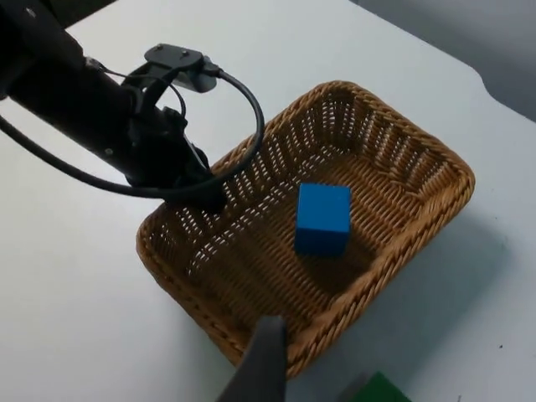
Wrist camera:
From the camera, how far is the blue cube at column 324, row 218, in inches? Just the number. 19.0
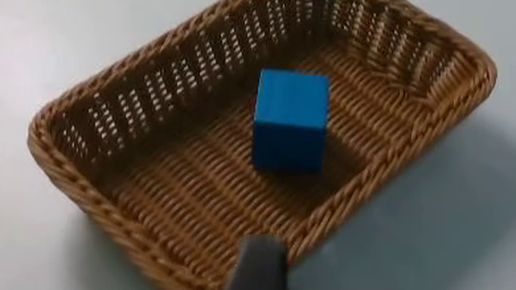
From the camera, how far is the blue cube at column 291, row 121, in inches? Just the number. 21.3
